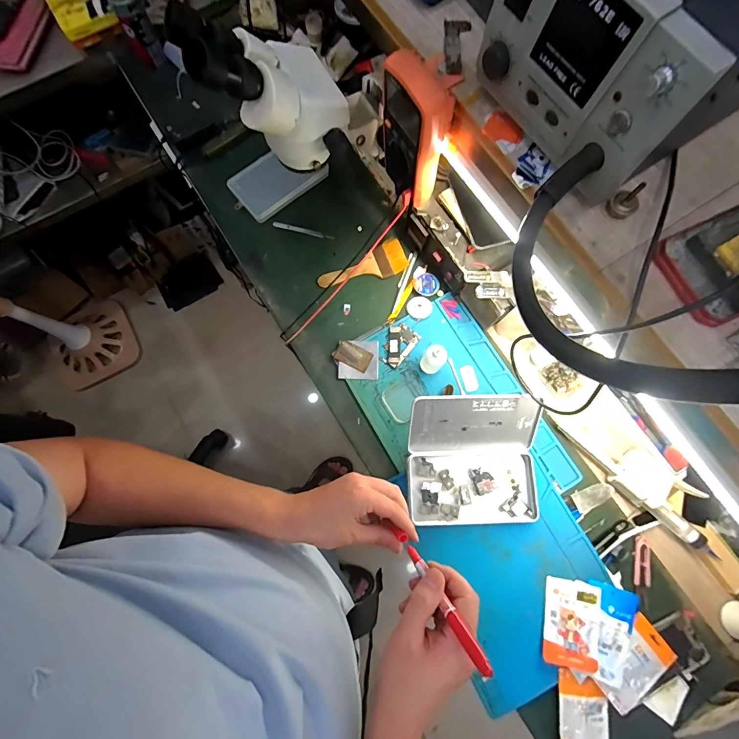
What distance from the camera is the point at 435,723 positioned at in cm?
116.7

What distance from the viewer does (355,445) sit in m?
0.619

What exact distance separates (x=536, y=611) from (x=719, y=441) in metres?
0.349

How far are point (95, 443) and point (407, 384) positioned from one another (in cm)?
42.8

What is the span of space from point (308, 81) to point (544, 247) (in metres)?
0.360

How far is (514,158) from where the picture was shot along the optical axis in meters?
0.389

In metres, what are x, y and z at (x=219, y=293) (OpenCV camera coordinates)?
(-0.583, -0.296, 1.466)

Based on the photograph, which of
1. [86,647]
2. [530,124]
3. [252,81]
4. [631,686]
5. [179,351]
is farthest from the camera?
[179,351]

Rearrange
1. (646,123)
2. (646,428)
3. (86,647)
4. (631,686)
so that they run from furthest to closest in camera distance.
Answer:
(646,428) → (631,686) → (646,123) → (86,647)

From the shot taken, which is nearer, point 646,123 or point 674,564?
point 646,123

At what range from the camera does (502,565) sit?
560 millimetres

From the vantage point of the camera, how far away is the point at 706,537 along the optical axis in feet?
1.792

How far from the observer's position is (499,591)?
0.556 m

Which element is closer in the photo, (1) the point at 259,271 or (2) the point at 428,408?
(2) the point at 428,408

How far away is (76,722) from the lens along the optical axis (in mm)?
176

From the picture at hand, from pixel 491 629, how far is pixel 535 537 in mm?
146

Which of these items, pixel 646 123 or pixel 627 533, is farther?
pixel 627 533

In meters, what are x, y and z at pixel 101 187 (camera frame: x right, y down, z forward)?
(-0.696, -0.472, 0.979)

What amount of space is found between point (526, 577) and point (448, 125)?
61.5 cm

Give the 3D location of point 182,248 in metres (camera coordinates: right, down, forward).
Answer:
(-0.693, -0.450, 1.396)

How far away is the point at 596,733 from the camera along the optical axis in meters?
0.513

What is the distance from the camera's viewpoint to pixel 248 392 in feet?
5.066

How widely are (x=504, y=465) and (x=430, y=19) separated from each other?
23.15 inches
